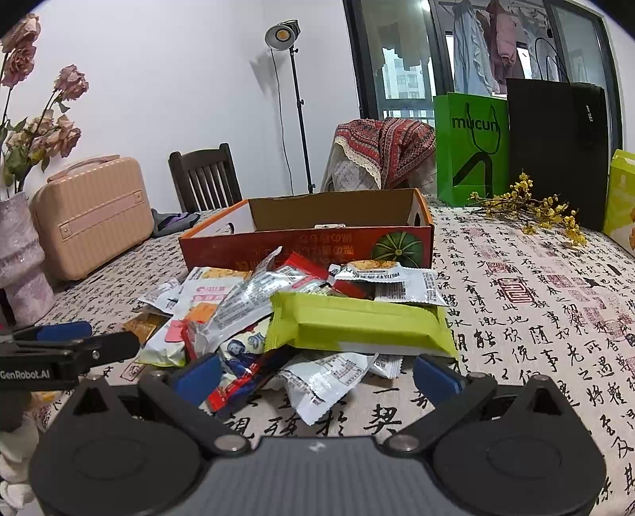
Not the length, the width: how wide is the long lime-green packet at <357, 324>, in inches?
It's about 1.6 in across.
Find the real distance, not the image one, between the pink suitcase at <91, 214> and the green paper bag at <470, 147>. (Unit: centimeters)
~85.7 cm
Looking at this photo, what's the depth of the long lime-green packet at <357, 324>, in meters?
Roughly 0.201 m from the viewpoint.
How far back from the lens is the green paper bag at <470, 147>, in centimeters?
About 54.1 cm.
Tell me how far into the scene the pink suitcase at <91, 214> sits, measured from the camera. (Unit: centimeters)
Maybe 50.0 cm.
